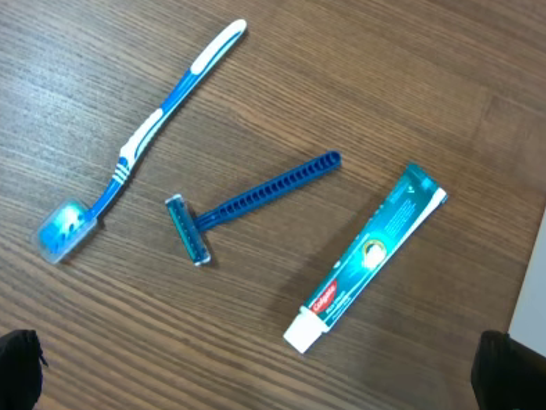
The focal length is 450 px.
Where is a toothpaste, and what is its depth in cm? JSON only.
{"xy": [415, 198], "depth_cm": 29.6}
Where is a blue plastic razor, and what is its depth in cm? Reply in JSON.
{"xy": [312, 169], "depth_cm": 28.7}
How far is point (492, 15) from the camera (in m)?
0.325
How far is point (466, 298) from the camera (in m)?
0.306
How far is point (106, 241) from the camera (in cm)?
27.4
